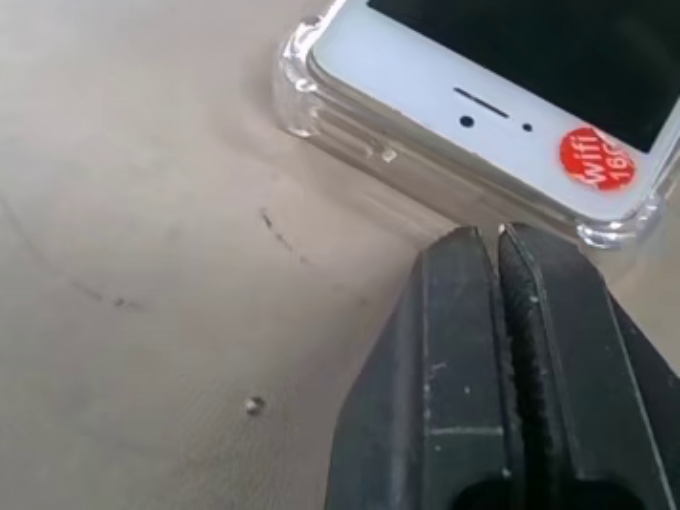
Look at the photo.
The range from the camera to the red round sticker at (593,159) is 10.2 cm.
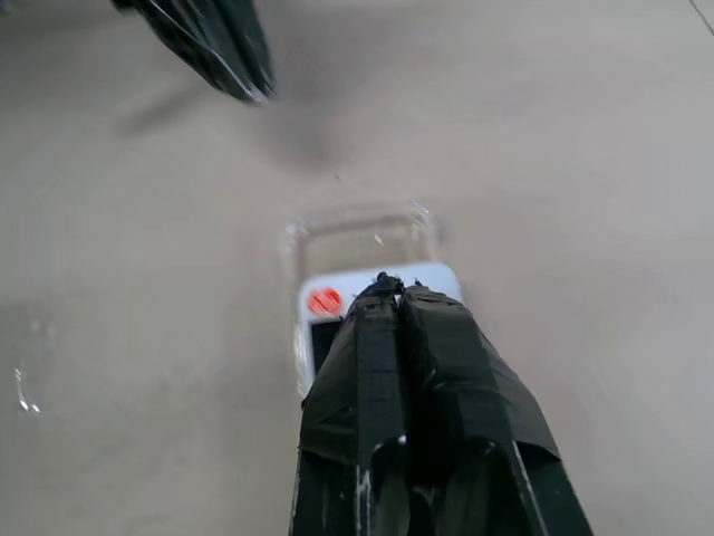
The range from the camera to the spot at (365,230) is 16.8 cm.
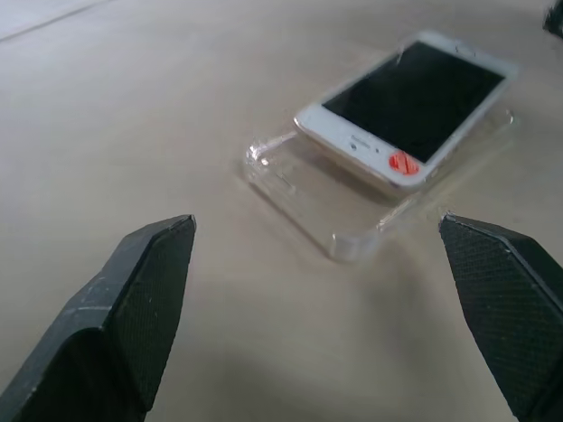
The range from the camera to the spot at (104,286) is 6.3 cm.
